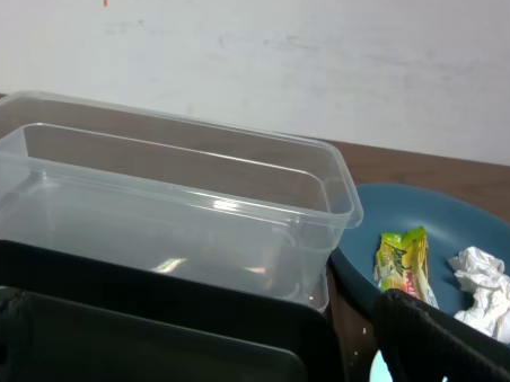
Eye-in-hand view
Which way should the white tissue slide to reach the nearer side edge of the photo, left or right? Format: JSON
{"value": "right"}
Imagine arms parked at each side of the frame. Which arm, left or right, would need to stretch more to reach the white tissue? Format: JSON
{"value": "left"}
